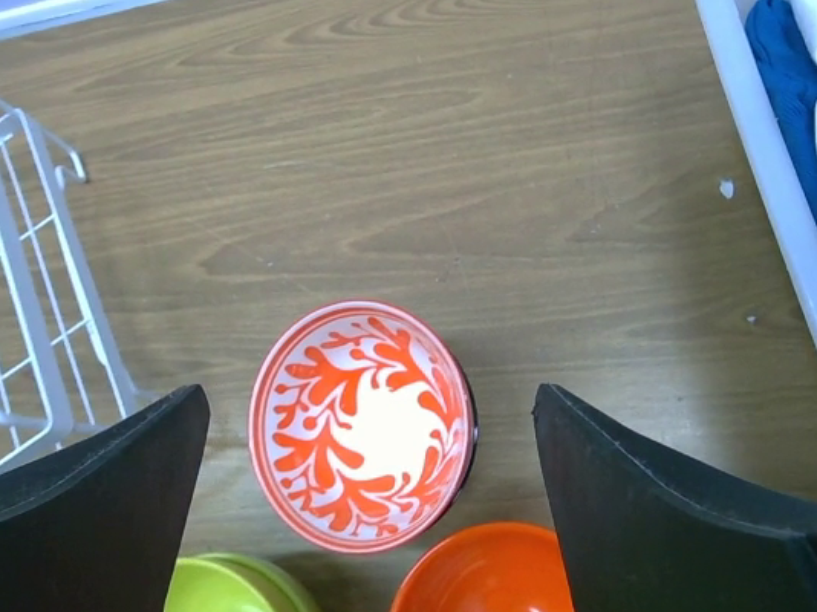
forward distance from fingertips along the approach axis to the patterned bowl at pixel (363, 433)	7.9 cm
